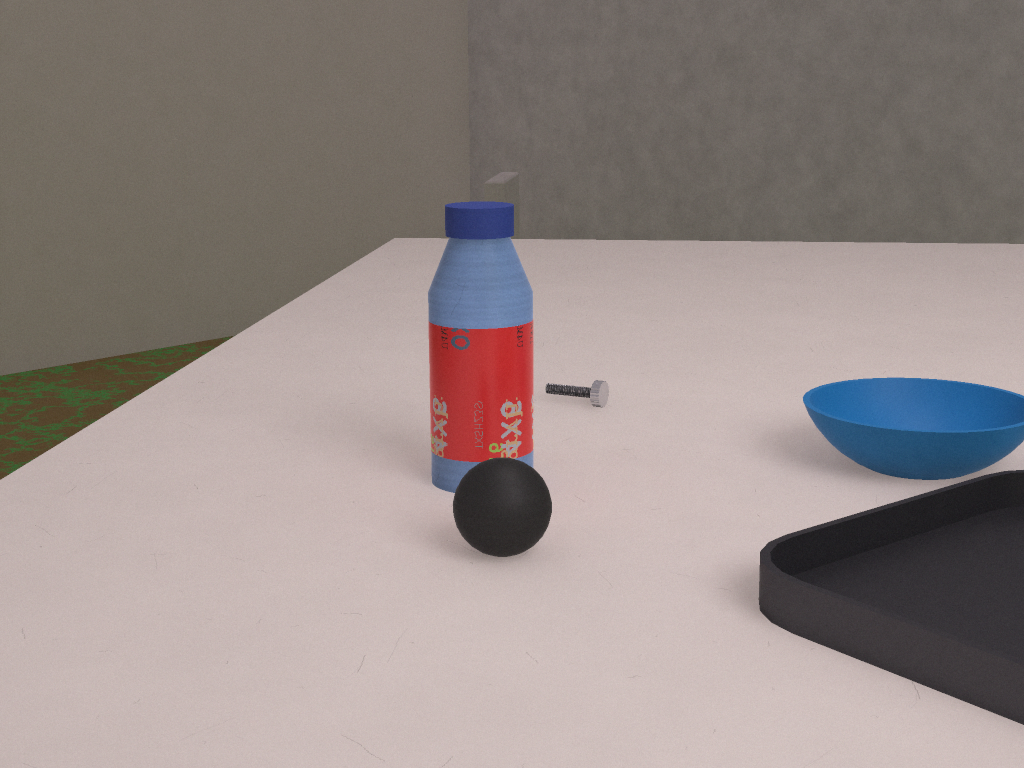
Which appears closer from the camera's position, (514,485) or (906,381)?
(514,485)

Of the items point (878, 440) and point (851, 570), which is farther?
point (878, 440)

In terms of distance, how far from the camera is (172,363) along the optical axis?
389.7cm

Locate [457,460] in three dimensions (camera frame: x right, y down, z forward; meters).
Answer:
(-0.024, 0.033, 0.651)

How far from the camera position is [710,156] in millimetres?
4144

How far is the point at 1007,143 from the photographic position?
11.590 ft

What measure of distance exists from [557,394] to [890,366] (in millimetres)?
221

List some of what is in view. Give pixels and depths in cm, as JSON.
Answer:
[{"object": "bottle", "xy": [479, 345], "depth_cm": 63.7}, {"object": "bowl", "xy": [918, 413], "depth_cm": 72.9}]

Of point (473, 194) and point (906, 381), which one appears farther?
point (473, 194)

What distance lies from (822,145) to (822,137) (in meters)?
0.021

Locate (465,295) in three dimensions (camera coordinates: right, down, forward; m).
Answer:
(-0.020, -0.038, 0.634)

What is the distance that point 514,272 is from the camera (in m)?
0.642

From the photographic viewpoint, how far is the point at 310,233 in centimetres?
440.1

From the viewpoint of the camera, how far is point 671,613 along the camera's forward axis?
51.6 centimetres

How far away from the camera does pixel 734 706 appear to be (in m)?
0.443

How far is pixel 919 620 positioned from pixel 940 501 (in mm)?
103

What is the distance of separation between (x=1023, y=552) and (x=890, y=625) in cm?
12.7

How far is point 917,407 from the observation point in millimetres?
730
